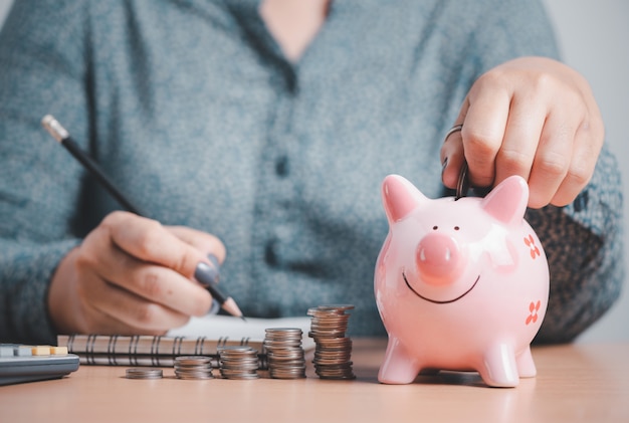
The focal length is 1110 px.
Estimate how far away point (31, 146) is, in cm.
101.8
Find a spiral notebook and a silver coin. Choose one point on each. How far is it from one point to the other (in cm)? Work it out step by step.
Spiral notebook: pixel (180, 342), depth: about 70.7 cm
Silver coin: pixel (144, 373), depth: about 63.1 cm
Difference in the image plane: about 1.4 cm
Depth difference = 70.7 - 63.1 = 7.6 cm
Distance = sqrt(difference in the image plane^2 + depth difference^2) = sqrt(1.4^2 + 7.6^2) = 7.7 cm
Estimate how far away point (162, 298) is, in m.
0.770
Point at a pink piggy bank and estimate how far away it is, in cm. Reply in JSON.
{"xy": [459, 283], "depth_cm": 59.8}
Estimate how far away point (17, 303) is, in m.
0.889
